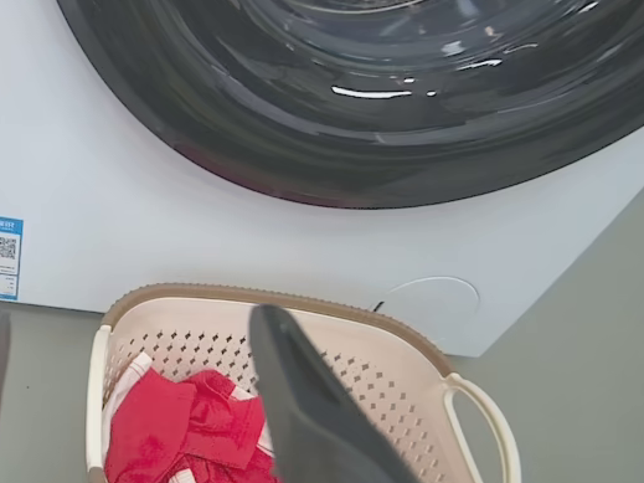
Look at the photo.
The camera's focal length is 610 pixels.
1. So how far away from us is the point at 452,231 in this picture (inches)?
23.7 in
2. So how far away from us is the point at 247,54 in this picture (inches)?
16.6 in
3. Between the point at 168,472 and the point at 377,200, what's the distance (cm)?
27.1 cm
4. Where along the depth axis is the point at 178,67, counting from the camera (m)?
0.402 m
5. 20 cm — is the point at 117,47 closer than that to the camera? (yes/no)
No
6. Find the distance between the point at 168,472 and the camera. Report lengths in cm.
46.9 cm
